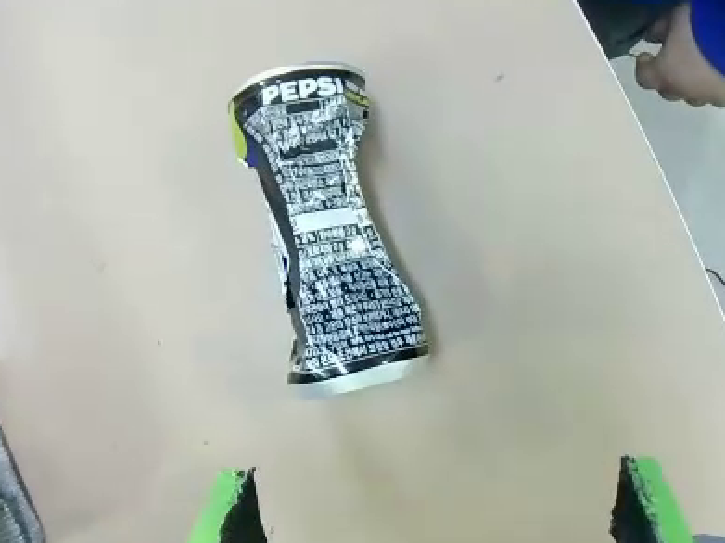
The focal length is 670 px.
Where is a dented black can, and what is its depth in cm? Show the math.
Pixel: (329, 252)
Endpoints: (294, 68), (366, 388)
Span in pixels = √((366 − 294)² + (388 − 68)²) = 328 px
Actual span ≈ 10.7 cm
Distance from the camera = focal length × actual span / span in pixels = 670 × 10.7 / 328 = 21.9 cm
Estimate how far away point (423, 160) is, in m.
0.262
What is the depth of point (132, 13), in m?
0.259
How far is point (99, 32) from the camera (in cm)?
25.8
